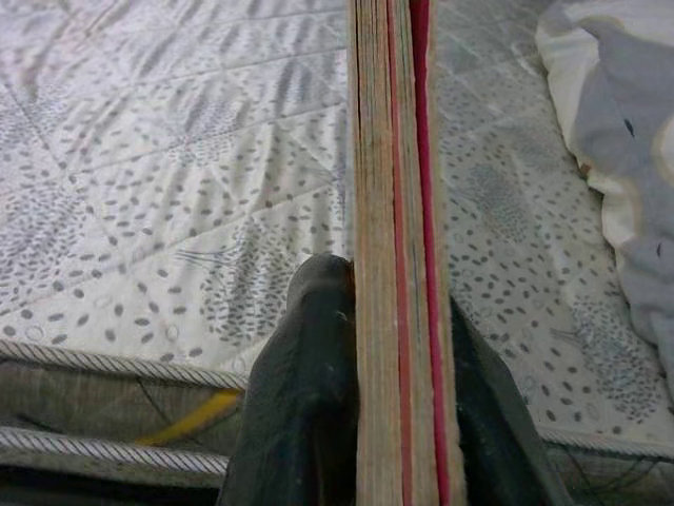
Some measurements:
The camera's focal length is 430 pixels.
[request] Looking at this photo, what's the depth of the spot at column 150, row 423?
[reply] Maybe 27.3 centimeters.
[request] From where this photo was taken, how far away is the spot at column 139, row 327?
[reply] Around 27.8 centimeters.
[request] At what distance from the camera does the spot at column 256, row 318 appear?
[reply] I'd say 29.9 centimeters.
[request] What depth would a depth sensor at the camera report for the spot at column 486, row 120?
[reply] 54.0 centimeters, roughly.
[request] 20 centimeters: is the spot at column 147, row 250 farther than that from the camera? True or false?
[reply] true
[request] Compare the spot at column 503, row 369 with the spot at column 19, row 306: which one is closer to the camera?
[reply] The spot at column 503, row 369 is in front.
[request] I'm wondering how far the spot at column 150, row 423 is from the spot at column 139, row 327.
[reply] Roughly 6.1 centimeters.
